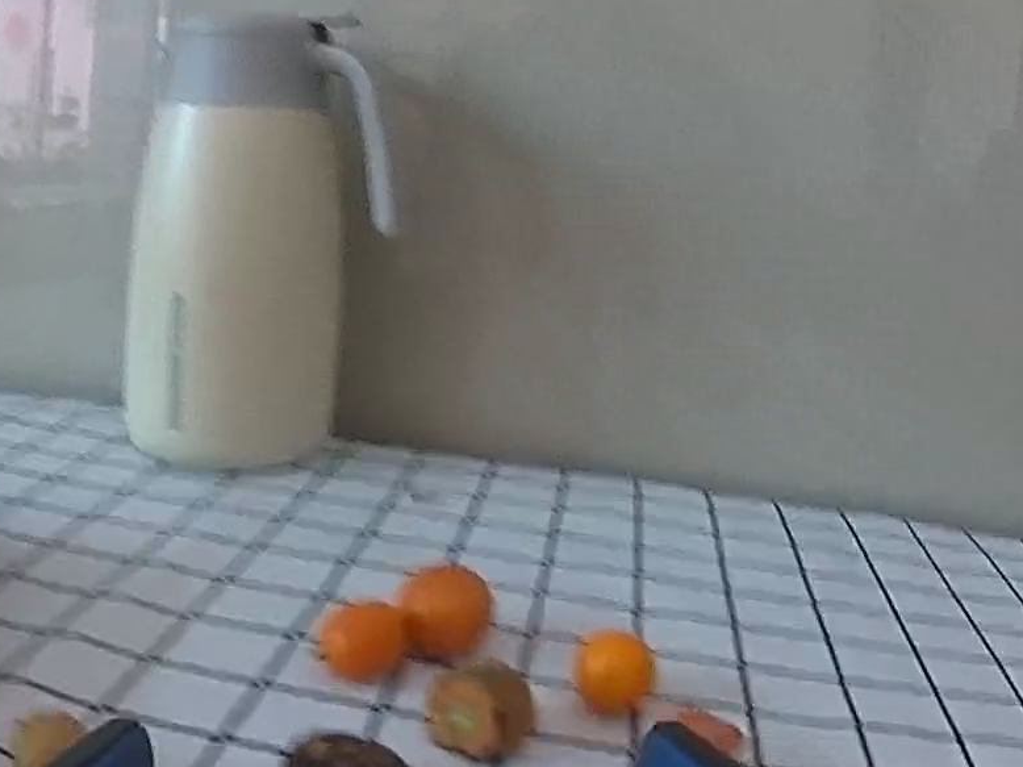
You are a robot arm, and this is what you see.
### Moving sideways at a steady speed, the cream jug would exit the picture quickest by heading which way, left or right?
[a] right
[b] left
[b]

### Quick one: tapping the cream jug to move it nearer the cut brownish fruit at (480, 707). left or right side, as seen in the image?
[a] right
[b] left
[b]

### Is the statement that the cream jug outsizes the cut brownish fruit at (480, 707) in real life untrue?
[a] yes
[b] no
[b]

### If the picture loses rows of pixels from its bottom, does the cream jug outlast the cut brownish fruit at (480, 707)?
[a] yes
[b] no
[a]

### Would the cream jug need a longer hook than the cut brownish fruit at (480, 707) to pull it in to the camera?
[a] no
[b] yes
[b]

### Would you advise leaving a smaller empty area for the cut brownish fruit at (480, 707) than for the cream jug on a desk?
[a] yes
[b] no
[a]

